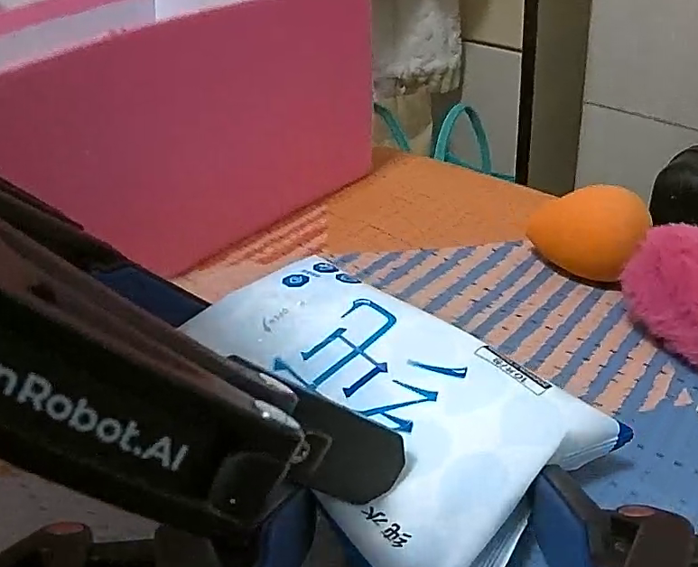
What's the as-the-crow-flies distance from the surface at (1, 358) to the surface at (554, 247)?
a. 144 mm b. 239 mm c. 660 mm d. 397 mm
Answer:
b
What's the as-the-crow-flies distance from the surface at (446, 208) to the surface at (371, 526)?
a. 220 mm b. 110 mm
Answer:
a
What's the as-the-crow-flies distance from the surface at (666, 297) to the surface at (209, 20)?
a. 369 mm b. 202 mm c. 672 mm d. 111 mm
Answer:
b
What is the distance between the camera and the surface at (1, 358)?
a. 122 mm b. 39 mm c. 69 mm d. 216 mm
Answer:
c
